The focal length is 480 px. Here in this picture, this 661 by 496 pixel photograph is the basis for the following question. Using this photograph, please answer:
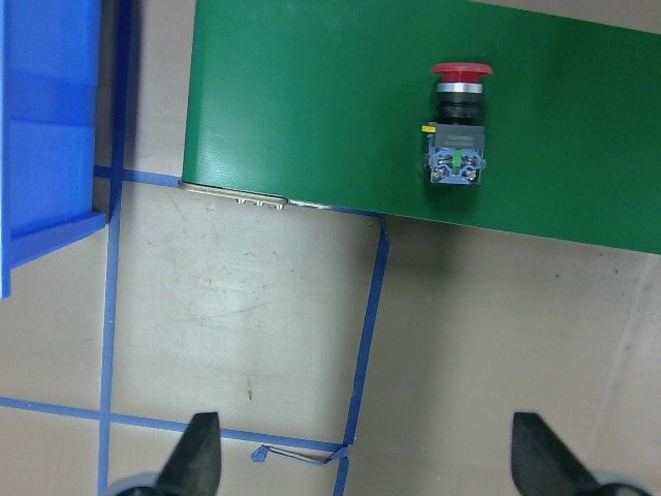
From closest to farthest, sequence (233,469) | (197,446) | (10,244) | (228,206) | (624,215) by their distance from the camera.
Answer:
(197,446) < (10,244) < (624,215) < (228,206) < (233,469)

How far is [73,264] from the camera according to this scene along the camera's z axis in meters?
0.435

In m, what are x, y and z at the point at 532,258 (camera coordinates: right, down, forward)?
(0.178, 0.011, 0.431)

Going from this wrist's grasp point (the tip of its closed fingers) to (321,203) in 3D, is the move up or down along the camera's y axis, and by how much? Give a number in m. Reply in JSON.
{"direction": "up", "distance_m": 0.091}

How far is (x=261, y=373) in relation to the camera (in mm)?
460

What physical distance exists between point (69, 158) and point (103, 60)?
90 mm

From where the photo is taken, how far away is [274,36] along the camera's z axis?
1.059ft

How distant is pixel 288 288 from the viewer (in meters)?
0.440

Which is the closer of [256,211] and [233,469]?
[256,211]

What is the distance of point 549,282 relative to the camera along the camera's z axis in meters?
0.436

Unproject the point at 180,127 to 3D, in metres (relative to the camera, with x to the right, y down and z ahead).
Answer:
(-0.131, -0.101, 0.405)

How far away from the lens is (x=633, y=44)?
12.70 inches

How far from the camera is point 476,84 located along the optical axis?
12.53 inches

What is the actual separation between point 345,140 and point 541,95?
13.9cm

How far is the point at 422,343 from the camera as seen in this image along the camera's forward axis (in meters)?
0.452

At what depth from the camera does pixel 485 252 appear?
430 mm

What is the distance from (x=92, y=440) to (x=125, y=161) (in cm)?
28.3

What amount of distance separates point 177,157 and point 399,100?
7.83 inches

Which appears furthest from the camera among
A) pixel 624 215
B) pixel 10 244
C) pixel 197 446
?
pixel 624 215

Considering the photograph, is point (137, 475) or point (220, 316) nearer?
point (220, 316)

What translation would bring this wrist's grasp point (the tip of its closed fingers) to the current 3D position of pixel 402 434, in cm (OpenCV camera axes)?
(5.5, 12.8, 31.4)

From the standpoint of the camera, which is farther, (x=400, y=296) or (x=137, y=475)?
(x=137, y=475)

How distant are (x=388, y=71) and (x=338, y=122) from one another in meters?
0.048

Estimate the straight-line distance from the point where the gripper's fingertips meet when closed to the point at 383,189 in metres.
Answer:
0.211

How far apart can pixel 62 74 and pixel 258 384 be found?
30.9 centimetres

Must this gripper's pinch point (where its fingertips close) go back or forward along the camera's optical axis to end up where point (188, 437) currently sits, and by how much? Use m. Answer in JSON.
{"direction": "back", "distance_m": 0.033}

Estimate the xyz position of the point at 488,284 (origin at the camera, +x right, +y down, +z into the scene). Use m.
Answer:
(0.140, 0.034, 0.437)
